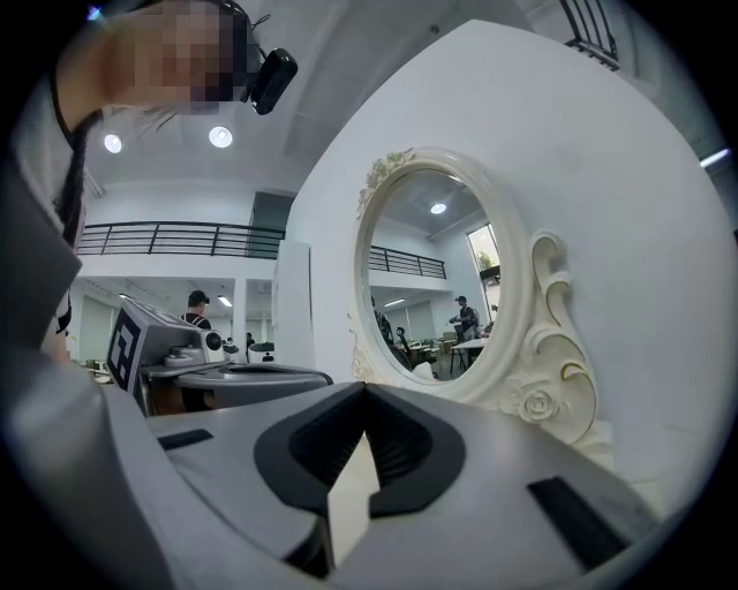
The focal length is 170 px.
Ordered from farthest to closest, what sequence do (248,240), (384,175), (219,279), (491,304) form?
1. (248,240)
2. (219,279)
3. (384,175)
4. (491,304)

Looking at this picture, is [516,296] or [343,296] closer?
[516,296]

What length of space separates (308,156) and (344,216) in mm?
3643

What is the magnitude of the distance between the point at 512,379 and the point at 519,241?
20.2cm

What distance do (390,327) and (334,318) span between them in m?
0.34

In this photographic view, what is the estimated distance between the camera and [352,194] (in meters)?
0.67

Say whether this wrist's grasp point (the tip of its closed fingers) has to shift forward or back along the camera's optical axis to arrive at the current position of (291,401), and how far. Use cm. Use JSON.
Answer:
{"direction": "back", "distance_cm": 3.1}

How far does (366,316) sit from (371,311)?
2.5cm

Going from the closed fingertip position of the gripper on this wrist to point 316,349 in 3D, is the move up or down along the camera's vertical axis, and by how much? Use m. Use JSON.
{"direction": "down", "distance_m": 0.328}

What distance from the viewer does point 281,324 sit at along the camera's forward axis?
1.11 meters

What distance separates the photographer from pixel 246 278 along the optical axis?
278.6cm

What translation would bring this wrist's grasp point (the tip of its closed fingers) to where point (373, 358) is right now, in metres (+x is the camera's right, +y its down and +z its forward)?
(0.018, 0.149, 0.397)

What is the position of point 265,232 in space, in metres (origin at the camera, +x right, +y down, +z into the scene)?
(-2.211, -1.283, 3.276)

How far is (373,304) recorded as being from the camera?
0.59 metres

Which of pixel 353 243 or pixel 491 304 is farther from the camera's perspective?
pixel 353 243

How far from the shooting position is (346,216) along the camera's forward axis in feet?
2.31

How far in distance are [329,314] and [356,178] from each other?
0.64 m

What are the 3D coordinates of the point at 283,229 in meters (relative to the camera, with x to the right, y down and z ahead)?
(-1.869, -1.352, 3.414)

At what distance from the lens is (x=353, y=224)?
0.65 meters

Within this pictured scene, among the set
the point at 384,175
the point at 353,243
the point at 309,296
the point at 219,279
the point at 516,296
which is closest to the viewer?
the point at 516,296

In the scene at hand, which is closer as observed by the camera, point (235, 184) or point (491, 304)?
point (491, 304)

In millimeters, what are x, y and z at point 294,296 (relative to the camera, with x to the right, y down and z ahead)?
(-535, 32, 1182)

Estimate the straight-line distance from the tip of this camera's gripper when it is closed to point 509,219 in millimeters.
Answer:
281

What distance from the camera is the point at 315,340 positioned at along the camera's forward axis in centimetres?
111.1

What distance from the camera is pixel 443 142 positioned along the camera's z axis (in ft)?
0.97

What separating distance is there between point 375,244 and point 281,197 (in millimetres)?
4185

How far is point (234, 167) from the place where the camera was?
8.838 ft
